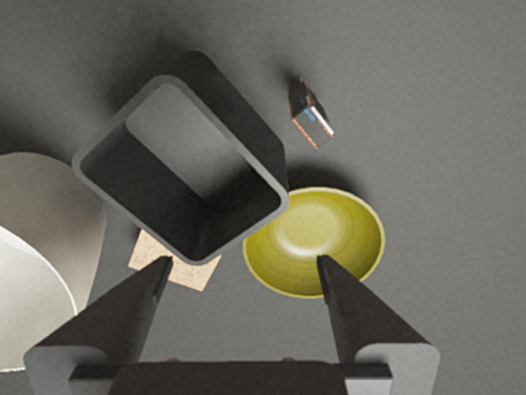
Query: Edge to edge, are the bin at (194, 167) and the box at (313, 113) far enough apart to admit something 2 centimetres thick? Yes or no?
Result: yes
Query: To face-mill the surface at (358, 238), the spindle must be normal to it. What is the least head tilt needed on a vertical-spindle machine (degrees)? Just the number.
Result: 44
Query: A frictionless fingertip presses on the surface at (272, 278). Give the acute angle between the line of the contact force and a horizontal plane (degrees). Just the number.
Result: 24
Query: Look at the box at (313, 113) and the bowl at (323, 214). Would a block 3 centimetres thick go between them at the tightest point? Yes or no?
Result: yes
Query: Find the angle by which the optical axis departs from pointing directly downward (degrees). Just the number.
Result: 32
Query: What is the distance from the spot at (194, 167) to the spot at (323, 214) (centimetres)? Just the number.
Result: 14
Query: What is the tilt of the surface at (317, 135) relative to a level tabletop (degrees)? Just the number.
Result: 0
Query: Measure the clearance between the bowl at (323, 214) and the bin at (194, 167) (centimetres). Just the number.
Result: 1
